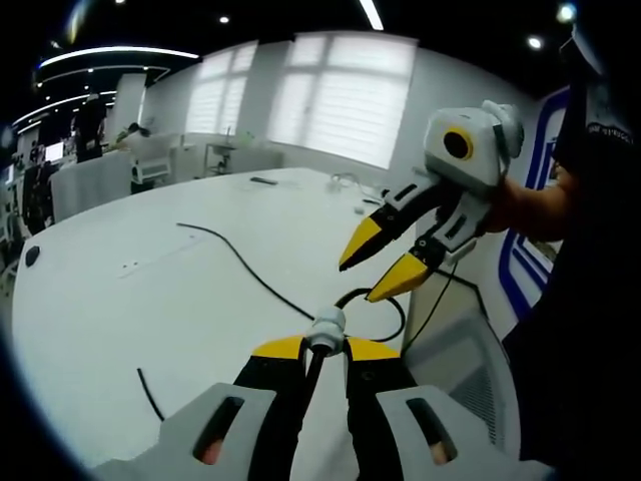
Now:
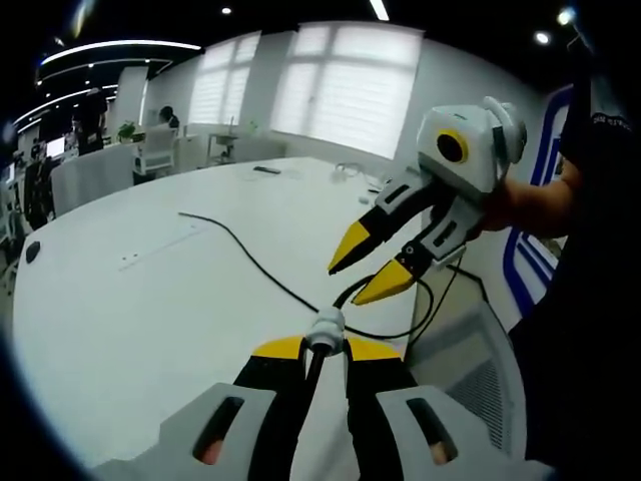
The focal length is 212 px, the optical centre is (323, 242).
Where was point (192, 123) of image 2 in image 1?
[189, 133]
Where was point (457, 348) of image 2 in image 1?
[449, 353]
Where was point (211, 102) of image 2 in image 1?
[208, 112]
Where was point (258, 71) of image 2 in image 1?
[255, 81]
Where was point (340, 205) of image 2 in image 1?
[335, 216]
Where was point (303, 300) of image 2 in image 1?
[300, 309]
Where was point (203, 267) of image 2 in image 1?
[202, 276]
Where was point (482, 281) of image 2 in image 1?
[477, 287]
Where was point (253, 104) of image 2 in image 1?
[250, 114]
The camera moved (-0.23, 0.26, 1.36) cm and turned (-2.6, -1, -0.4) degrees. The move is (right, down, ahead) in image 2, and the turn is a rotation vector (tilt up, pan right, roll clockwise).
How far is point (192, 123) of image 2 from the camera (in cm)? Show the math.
Match in image 1: (189, 133)
Lens distortion: too large to triangulate
Estimated depth ≈ 341.7 cm
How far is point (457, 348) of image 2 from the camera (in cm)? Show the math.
Match in image 1: (449, 353)
Lens distortion: too large to triangulate
Estimated depth ≈ 26.0 cm
